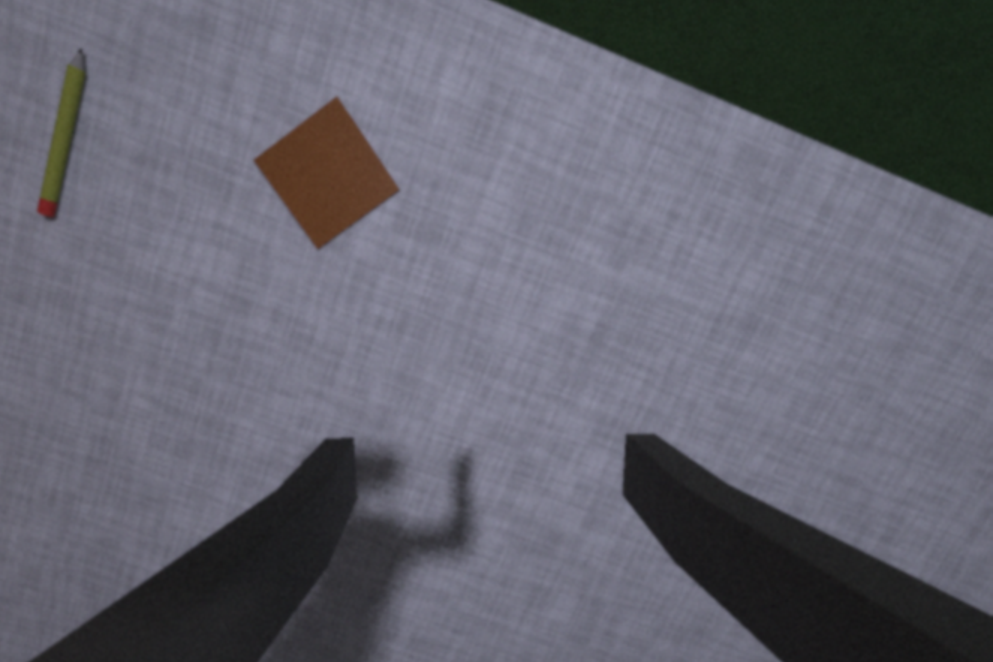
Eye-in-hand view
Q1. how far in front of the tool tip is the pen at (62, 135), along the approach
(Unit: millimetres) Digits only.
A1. 228

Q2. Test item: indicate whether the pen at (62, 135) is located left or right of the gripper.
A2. left

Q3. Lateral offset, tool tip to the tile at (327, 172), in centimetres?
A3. left by 11.3

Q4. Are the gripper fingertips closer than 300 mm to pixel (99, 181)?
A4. no

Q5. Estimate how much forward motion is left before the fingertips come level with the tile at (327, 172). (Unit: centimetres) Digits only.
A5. 23.5

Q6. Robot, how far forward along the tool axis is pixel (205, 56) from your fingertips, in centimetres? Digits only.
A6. 23.8

